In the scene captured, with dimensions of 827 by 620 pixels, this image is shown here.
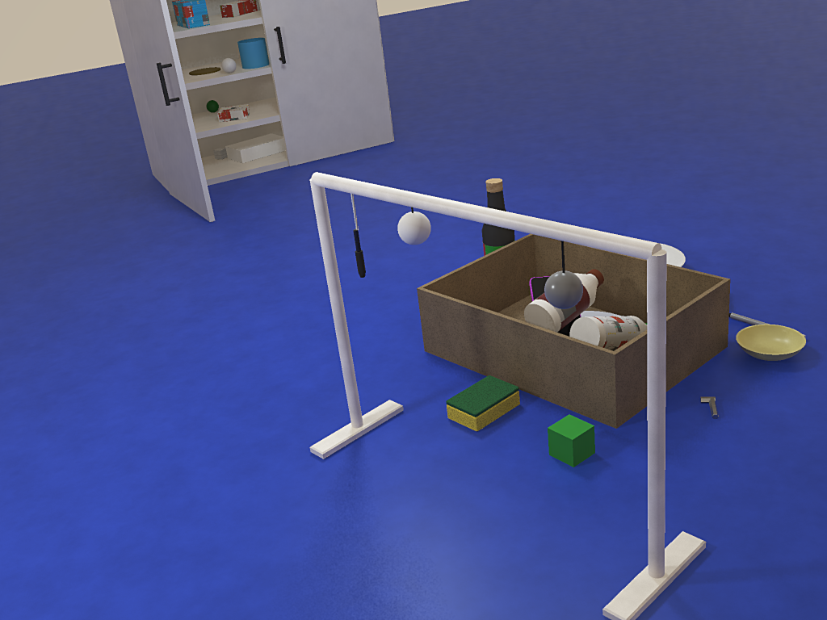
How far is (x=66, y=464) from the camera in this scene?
135.0 centimetres

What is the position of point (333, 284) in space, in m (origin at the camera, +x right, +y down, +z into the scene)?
(-0.109, -0.035, 1.227)

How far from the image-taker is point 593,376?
4.148 ft

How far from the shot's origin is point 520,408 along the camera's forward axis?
1.34 m

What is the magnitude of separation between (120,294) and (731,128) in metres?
1.74

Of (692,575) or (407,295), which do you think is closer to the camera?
(692,575)

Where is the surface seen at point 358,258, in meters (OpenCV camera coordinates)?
(-0.072, -0.067, 1.161)

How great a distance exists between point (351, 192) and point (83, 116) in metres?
3.14

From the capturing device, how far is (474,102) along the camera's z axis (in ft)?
10.66

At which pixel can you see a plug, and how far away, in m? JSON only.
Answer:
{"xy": [359, 255], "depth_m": 1.159}

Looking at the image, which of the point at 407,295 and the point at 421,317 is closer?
the point at 421,317

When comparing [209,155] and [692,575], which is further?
[209,155]

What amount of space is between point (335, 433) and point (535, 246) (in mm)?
577

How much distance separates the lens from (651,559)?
972 mm

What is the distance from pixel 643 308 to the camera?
5.030 feet

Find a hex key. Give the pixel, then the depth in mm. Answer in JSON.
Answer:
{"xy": [711, 404], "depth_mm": 1280}

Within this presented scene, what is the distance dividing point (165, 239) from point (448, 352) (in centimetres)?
104.7

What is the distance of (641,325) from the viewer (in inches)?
54.53

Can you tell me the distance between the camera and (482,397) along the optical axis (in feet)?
4.35
